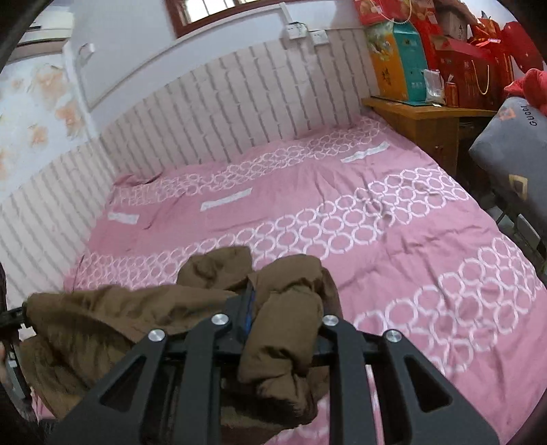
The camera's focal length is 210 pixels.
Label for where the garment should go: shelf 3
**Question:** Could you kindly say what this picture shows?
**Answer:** The picture shows a dark gripper at a brown garment on a bed with a pink and white patterned sheet.

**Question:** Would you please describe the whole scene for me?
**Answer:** A crumpled brown garment lies on a bed covered with a pink sheet that has a white pattern, and the dark gripper reaches in from the bottom of the view. Behind the bed is a pale headboard with vertical lines. Red bags and other items are piled on a wooden surface in the upper right, with a grey bundle near the right edge.

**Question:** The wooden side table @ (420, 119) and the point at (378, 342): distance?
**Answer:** Around 90.0cm, point to point.

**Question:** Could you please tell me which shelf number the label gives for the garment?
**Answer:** Shelf 3

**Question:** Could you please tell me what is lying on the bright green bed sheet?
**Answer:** The bed sheet is actually pink with a white pattern, and a crumpled brown garment is lying on it.

